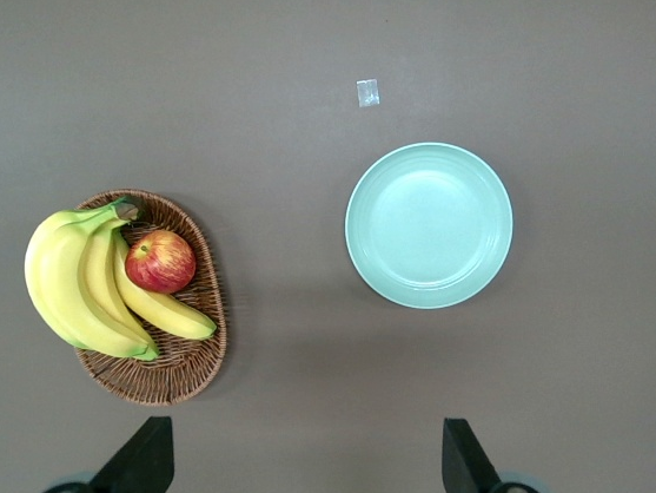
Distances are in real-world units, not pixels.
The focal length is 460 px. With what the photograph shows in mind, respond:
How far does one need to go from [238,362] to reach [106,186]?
11.13 inches

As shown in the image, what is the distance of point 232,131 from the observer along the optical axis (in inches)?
22.20

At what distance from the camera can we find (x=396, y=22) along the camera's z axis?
530 mm

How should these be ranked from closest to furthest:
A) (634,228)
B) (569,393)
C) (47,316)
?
1. (47,316)
2. (634,228)
3. (569,393)

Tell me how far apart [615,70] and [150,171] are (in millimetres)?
568

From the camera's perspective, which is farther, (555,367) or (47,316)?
(555,367)

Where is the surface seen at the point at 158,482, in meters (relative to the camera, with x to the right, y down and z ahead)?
(-0.052, 0.072, 0.138)

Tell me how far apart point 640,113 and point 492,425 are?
1.382 feet

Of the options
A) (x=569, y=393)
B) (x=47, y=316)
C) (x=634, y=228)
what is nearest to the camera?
(x=47, y=316)

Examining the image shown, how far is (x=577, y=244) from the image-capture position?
1.800 ft

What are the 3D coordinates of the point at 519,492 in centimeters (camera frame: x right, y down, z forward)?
(4.4, 5.6, 10.2)

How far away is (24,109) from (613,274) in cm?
76.2

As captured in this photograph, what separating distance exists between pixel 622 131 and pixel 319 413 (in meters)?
0.512

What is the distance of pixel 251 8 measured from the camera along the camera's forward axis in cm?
54.1

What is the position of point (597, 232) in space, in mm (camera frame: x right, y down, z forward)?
(328, -16, 545)

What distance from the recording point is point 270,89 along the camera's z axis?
1.814ft

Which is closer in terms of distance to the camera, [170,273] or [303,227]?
[170,273]

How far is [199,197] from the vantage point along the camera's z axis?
57.9 centimetres

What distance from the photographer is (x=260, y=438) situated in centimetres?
61.9

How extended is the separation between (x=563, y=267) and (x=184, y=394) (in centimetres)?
50.7

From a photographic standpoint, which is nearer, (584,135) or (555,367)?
(584,135)

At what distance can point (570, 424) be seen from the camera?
58.0cm

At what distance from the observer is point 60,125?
0.580 m
